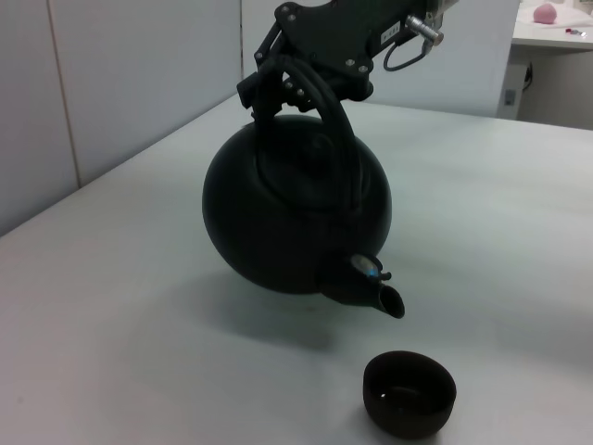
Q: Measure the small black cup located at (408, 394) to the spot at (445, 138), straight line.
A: Around 47.9 centimeters.
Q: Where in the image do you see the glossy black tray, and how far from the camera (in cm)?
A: This photo doesn't show any glossy black tray.
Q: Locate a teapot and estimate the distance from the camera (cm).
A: (296, 218), 34.5 centimeters
